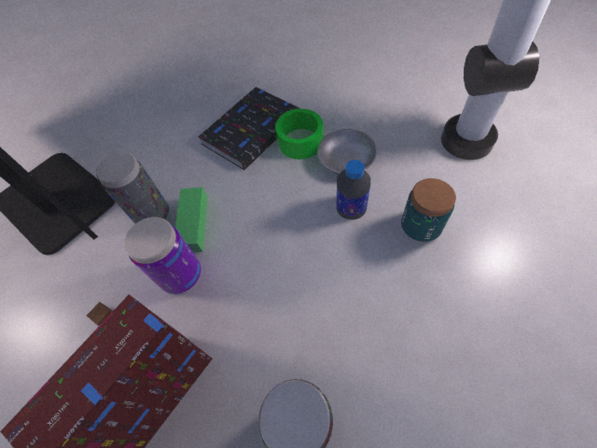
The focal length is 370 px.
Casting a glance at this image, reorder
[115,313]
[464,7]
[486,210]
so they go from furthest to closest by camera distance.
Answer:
[464,7] > [486,210] > [115,313]

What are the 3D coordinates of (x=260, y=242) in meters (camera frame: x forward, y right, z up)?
(0.672, -0.069, -0.033)

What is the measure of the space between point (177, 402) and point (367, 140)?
574mm

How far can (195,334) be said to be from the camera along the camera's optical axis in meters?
0.594

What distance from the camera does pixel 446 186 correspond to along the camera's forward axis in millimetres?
589

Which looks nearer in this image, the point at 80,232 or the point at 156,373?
the point at 156,373

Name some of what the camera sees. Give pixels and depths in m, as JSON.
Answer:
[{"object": "jar", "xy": [131, 187], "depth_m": 0.603}, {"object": "bowl", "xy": [346, 149], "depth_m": 0.765}]

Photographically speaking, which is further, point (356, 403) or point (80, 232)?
point (80, 232)

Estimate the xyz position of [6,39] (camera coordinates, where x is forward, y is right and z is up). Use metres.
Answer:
(1.084, -0.856, 0.539)

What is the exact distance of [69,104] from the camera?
2.992ft

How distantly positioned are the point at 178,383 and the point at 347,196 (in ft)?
1.246

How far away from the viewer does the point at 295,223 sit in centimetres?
68.7

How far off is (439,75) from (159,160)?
26.30 inches

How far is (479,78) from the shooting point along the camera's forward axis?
0.593 meters

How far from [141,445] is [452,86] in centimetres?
90.2

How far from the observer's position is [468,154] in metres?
0.716

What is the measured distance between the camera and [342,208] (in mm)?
662

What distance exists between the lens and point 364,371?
547mm
